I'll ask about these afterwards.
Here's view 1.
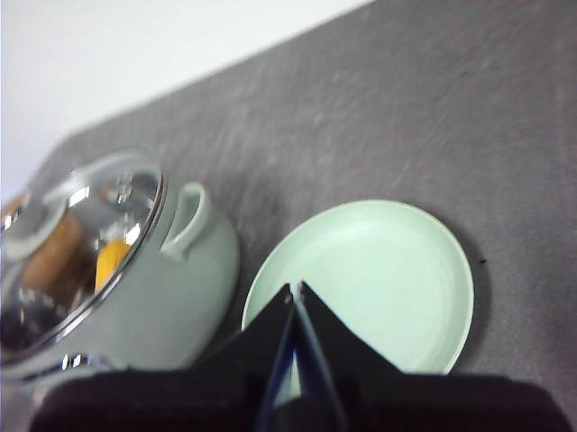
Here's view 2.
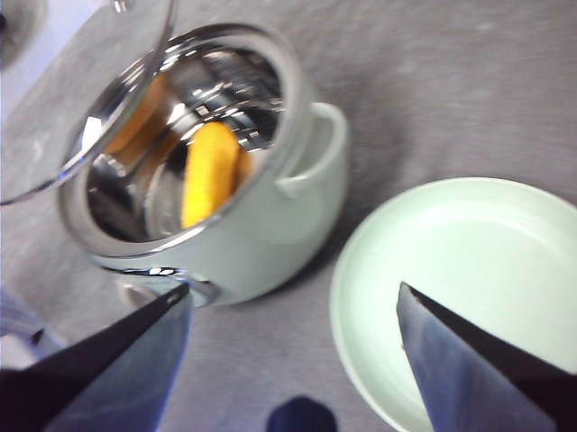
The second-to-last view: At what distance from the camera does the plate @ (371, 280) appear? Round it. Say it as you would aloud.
fourteen inches
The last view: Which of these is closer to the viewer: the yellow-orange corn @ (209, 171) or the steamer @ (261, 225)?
the steamer
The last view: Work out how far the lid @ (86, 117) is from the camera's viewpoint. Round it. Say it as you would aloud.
sixteen inches
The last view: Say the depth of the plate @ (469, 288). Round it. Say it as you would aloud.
twelve inches
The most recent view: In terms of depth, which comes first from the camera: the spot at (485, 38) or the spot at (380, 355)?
the spot at (380, 355)
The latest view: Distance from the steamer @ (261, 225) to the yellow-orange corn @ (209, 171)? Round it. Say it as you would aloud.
four inches
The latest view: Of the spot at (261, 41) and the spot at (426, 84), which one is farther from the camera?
the spot at (426, 84)
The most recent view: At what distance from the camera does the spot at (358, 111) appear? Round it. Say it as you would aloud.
eighteen inches
